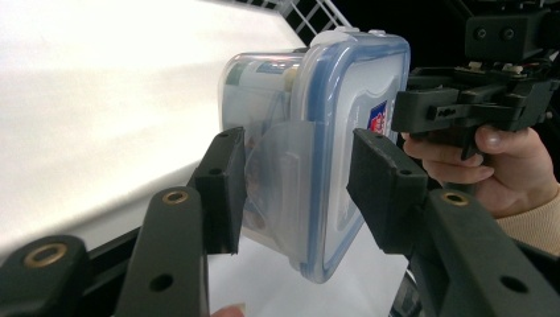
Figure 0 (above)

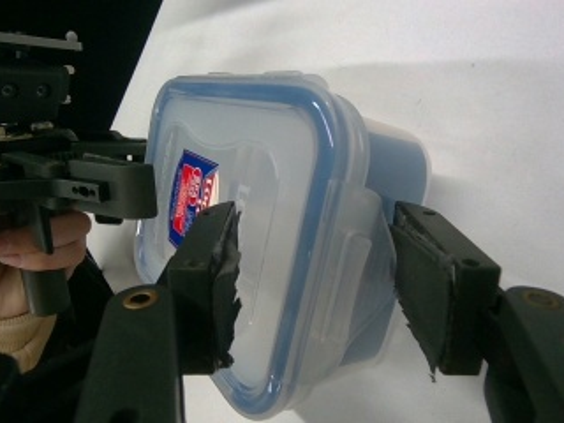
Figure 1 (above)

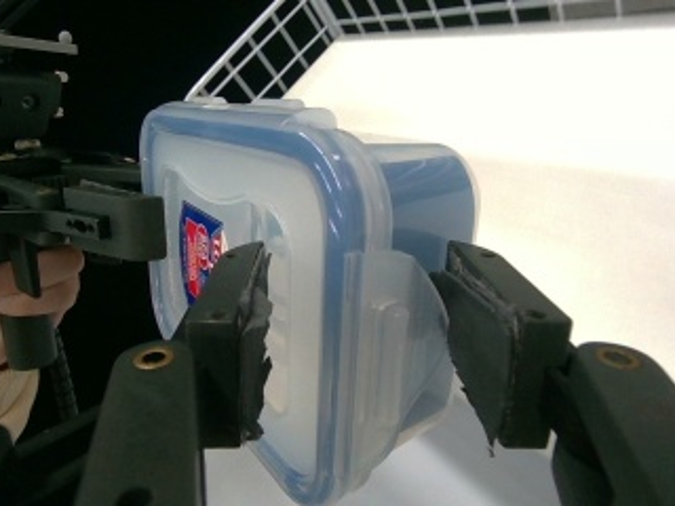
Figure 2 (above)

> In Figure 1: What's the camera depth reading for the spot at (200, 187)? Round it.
It's about 0.12 m away.
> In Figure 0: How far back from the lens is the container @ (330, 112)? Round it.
It's about 0.10 m away.
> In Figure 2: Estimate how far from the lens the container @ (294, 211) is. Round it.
I'd say 0.09 m.
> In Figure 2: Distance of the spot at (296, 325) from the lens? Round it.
Estimated at 0.09 m.
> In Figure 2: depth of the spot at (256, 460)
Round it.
About 0.41 m.
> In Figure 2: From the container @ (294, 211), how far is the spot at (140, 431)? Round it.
approx 0.05 m
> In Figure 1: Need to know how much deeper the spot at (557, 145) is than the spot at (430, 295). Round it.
About 0.04 m further away.
